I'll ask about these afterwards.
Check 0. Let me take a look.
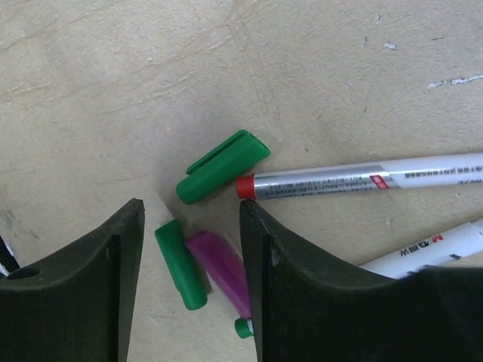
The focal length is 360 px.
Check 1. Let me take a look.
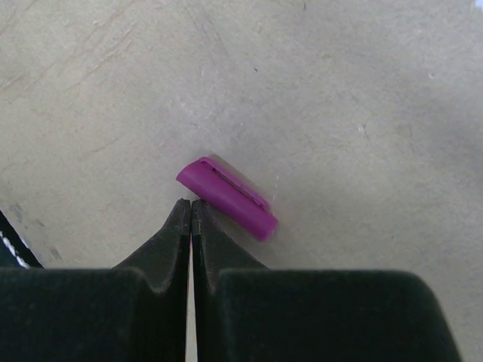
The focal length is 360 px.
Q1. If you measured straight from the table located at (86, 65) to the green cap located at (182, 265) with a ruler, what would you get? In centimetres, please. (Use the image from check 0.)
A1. 10.1

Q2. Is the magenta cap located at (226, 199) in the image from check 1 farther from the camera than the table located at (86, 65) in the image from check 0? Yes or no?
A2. No

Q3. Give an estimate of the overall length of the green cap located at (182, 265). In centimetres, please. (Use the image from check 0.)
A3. 4.1

